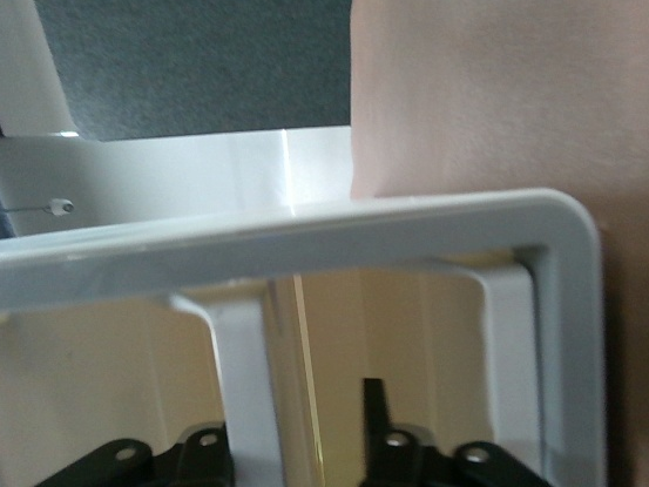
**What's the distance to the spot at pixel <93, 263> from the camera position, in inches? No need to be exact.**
4 inches.

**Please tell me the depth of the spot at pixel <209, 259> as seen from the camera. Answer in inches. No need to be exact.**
4 inches.

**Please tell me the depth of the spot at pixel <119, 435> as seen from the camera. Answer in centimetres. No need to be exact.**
17 centimetres.

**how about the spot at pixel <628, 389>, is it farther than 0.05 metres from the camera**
Yes.

